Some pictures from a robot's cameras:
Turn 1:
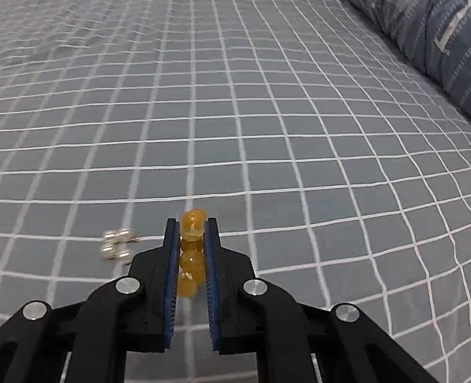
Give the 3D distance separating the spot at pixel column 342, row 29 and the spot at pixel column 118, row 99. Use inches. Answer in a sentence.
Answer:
Measured point to point, the spot at pixel column 342, row 29 and the spot at pixel column 118, row 99 are 19.8 in apart.
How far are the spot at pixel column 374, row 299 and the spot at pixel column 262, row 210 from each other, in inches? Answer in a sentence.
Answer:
As the crow flies, the spot at pixel column 374, row 299 to the spot at pixel column 262, row 210 is 4.7 in.
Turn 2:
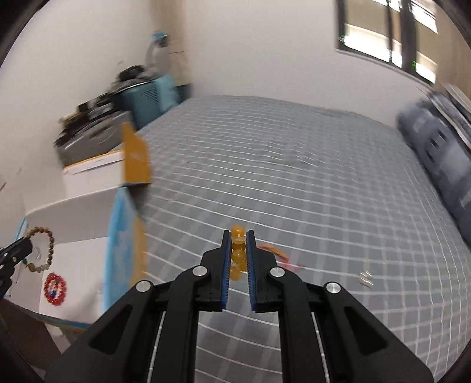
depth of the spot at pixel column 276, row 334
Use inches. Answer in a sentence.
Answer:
From the lens, the spot at pixel column 276, row 334 is about 7.7 in away.
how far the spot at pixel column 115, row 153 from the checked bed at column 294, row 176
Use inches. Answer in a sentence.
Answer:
The distance separating the spot at pixel column 115, row 153 and the checked bed at column 294, row 176 is roughly 21.4 in.
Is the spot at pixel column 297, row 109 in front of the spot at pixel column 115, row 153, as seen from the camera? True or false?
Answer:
False.
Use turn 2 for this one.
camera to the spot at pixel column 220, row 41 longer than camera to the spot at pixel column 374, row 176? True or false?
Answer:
True.
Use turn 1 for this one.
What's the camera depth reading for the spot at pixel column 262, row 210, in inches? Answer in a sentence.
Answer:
The spot at pixel column 262, row 210 appears at a camera distance of 9.7 in.
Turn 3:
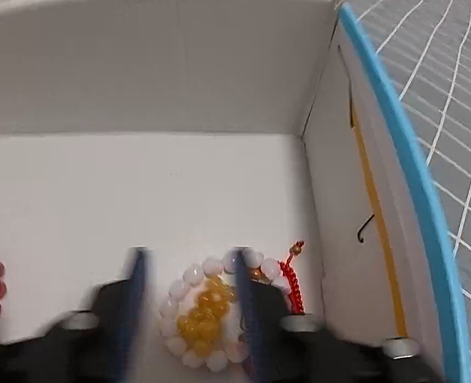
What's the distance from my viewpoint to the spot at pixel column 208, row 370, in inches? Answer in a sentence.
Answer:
From the look of it, the spot at pixel column 208, row 370 is 6.7 in from the camera.
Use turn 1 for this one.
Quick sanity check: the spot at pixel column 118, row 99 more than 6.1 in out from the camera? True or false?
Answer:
True.
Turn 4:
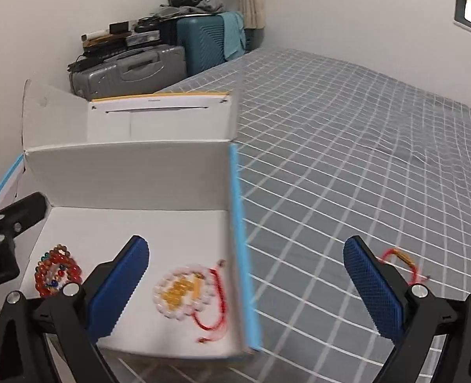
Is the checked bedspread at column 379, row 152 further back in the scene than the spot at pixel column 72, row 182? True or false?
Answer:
True.
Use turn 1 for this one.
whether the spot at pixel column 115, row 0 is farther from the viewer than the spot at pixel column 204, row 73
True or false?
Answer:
True.
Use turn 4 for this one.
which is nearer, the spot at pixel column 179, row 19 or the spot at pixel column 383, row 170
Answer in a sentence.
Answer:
Between the spot at pixel column 179, row 19 and the spot at pixel column 383, row 170, the one more in the foreground is the spot at pixel column 383, row 170.
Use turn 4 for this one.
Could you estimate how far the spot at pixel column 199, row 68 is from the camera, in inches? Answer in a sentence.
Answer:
The z-distance from the camera to the spot at pixel column 199, row 68 is 36.8 in.
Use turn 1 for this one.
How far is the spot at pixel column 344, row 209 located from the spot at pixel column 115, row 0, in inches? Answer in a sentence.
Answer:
The real-world distance between the spot at pixel column 344, row 209 and the spot at pixel column 115, row 0 is approximately 26.2 in.
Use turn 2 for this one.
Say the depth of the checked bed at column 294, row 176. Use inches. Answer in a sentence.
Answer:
Along the camera's viewing axis, the checked bed at column 294, row 176 is 19.8 in out.
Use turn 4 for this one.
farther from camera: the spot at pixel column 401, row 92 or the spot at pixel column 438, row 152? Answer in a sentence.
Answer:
As for the spot at pixel column 401, row 92 and the spot at pixel column 438, row 152, the farther away is the spot at pixel column 401, row 92.
